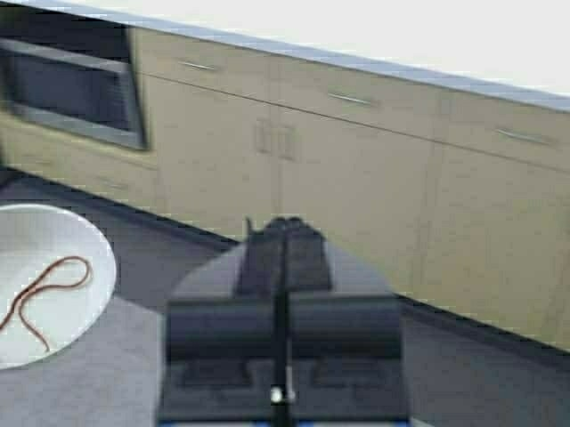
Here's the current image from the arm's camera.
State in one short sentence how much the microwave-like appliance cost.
I can't tell from the photo what it cost.

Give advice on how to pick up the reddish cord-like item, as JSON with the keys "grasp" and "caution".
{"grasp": "Pinch one strand near the middle and lift slowly.", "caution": "It is thin and looks flexible, so avoid pushing the container beneath it."}

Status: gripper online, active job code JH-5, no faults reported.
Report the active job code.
JH-5

I want to know how far the floor at (x=480, y=383) is from the camera.
4.9 feet

Need depth of the spot at (x=44, y=282) from the camera.
1.6 feet

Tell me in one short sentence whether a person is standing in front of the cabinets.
No, nobody is standing in front of the cabinets.

